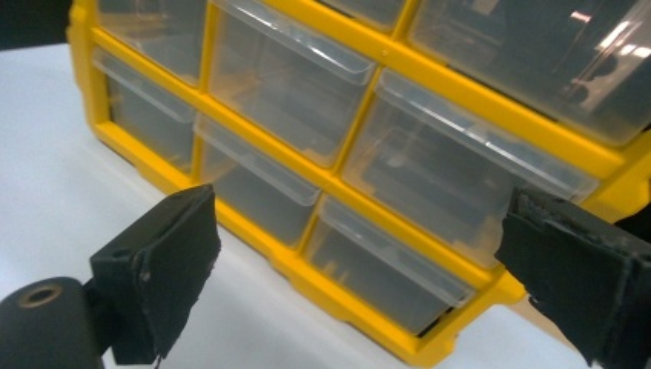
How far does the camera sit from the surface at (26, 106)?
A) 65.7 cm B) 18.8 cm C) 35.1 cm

C

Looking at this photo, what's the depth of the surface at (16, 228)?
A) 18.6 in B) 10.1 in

B

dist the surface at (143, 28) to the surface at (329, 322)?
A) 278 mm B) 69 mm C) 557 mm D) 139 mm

A

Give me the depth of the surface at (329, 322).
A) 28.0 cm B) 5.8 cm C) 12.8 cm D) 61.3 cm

A

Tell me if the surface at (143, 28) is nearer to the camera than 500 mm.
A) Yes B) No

A

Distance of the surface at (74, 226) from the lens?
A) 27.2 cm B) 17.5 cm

A

